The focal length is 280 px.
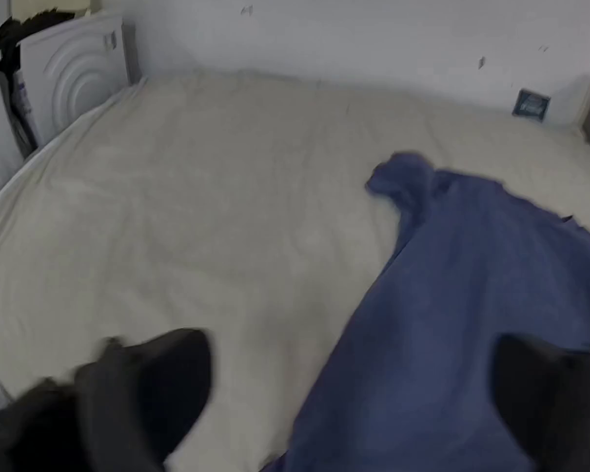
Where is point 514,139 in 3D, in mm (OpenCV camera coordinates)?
(653, -283, 618)

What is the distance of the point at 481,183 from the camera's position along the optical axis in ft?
1.308

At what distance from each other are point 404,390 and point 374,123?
1.964ft

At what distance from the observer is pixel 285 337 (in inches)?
11.13

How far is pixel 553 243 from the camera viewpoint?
0.312 metres

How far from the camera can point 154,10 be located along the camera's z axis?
2.978ft

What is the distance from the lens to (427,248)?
13.23 inches

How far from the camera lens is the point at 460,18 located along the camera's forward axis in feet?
2.240

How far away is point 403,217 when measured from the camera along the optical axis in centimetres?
38.9

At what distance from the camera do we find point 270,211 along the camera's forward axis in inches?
15.99

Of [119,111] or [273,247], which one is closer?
[273,247]

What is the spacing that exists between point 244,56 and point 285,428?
48.41 inches

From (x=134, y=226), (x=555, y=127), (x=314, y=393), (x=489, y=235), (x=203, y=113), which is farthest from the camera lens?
(x=555, y=127)

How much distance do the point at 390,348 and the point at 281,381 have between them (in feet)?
0.368

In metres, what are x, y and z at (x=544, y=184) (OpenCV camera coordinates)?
(0.570, -0.106, 0.453)

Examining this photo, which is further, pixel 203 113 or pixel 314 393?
pixel 203 113

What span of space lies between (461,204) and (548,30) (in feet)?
3.543

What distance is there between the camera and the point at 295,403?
0.237 m

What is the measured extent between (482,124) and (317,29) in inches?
28.05

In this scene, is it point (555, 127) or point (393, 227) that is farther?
point (555, 127)

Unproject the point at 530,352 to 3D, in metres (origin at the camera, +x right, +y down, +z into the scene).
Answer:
(0.070, 0.040, 0.060)

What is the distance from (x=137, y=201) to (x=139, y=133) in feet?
0.899

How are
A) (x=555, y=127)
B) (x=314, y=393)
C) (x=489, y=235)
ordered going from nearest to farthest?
(x=314, y=393) < (x=489, y=235) < (x=555, y=127)
